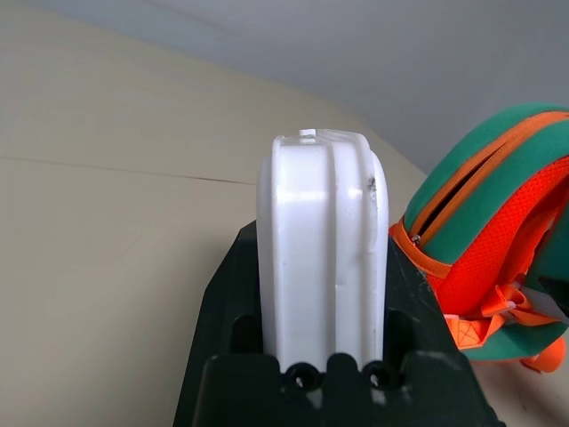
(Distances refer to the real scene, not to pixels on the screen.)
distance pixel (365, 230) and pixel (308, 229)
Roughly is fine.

1 cm.

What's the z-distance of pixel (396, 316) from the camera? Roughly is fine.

8 cm.

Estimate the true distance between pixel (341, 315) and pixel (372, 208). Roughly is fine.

2 cm.

